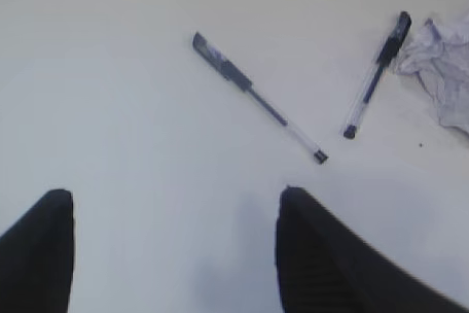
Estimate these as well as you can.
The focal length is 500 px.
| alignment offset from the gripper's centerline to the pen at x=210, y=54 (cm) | right 3.4; down 5.3 |
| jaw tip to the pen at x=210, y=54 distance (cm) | 32.1 |
